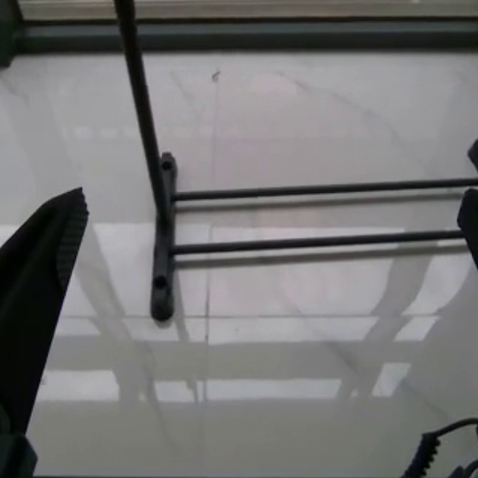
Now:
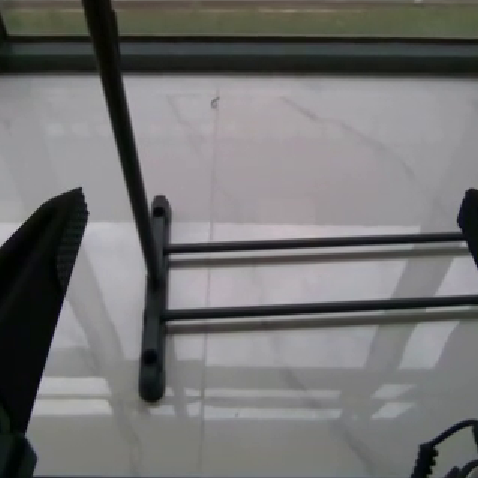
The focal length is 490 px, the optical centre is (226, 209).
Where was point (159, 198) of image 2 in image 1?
[167, 154]
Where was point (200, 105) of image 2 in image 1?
[201, 79]
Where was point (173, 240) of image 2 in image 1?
[178, 190]
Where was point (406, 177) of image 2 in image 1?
[392, 137]
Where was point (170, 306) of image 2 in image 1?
[177, 242]
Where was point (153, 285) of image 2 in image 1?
[162, 225]
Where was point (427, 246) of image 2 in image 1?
[408, 193]
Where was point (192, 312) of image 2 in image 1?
[197, 247]
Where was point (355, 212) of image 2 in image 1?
[345, 166]
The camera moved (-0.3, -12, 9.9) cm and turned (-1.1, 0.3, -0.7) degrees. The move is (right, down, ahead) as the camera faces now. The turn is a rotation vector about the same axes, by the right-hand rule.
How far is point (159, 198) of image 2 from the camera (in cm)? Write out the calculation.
Match in image 1: (167, 154)
Lens distortion: small
With the camera's turn undone = (167, 154) rotated by (1.1, -0.3, 0.7) degrees = (165, 144)
Parallax in y = 144 - 198 = -54 px
Pixels from centre = 144 - 209 = -65 px
Depth = (focal length * move down - pixels from centre * move ahead) / parallax = (490 * (-12) - (-65) * 9.9) / (-54) = (-5880 - (-643.5)) / (-54) = -5236.5 / (-54) = 97.0 cm
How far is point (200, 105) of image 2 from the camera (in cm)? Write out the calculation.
Match in image 1: (201, 79)
Lens distortion: small
With the camera's turn undone = (201, 79) rotated by (1.1, -0.3, 0.7) degrees = (200, 69)
Parallax in y = 69 - 105 = -36 px
Pixels from centre = 69 - 209 = -140 px
Depth = (focal length * move down - pixels from centre * move ahead) / parallax = (490 * (-12) - (-140) * 9.9) / (-36) = (-5880 - (-1386)) / (-36) = -4494 / (-36) = 124.8 cm
